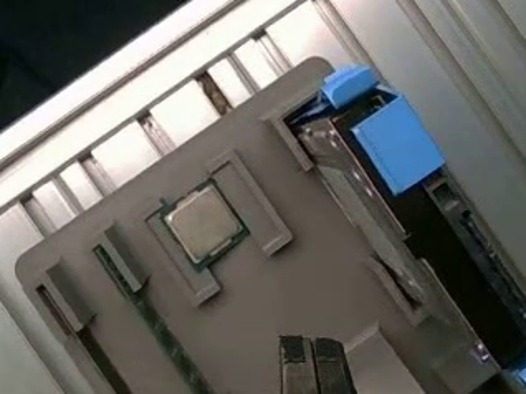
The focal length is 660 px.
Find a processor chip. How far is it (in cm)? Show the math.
Location: (202, 221)
Edge pixels: (185, 198), (222, 250)
Size in pixels = √((222 − 185)² + (250 − 198)²) = 64 px
Physical size ≈ 3.5 cm
Depth = focal length × physical size / size in pixels = 660 × 3.5 / 64 = 36.1 cm
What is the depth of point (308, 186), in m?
0.360
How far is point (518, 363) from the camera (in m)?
0.210
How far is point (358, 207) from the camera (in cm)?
28.2
